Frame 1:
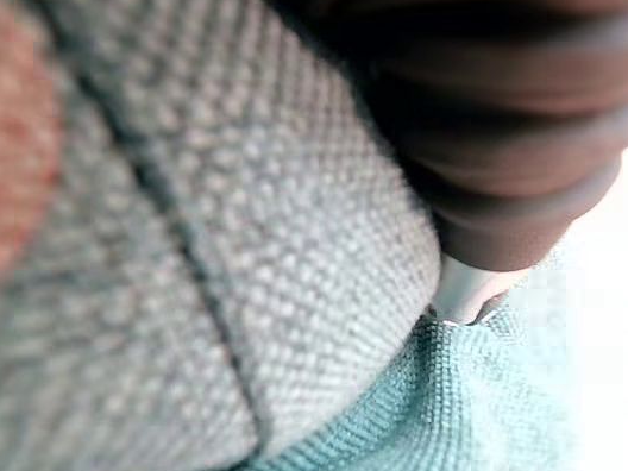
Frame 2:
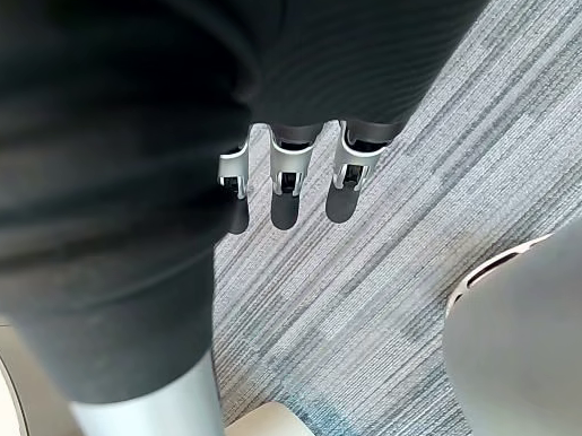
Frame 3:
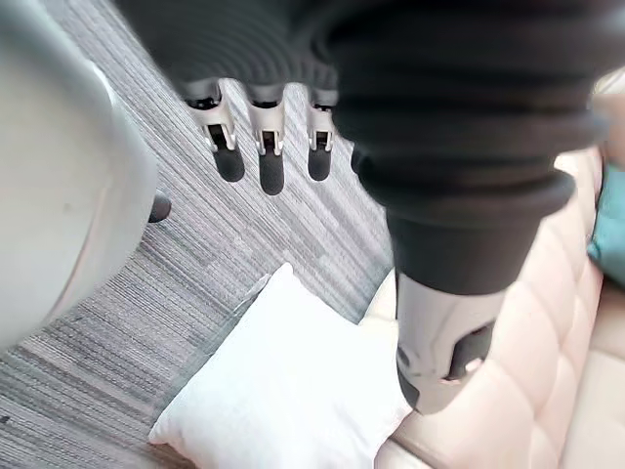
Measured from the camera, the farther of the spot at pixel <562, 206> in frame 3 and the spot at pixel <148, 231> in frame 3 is the spot at pixel <148, 231> in frame 3.
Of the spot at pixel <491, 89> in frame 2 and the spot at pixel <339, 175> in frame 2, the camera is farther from the spot at pixel <491, 89> in frame 2.
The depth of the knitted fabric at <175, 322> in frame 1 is 2.1 in.
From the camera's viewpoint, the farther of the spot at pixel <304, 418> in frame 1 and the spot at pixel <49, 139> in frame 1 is the spot at pixel <304, 418> in frame 1.
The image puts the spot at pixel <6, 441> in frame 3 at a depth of 17.5 in.
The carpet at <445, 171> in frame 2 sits 21.1 in from the camera.
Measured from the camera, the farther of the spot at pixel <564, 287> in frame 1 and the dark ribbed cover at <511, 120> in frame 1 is the spot at pixel <564, 287> in frame 1.
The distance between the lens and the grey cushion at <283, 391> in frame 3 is 18.5 in.
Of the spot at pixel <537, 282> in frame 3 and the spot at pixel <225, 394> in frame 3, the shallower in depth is the spot at pixel <225, 394> in frame 3.
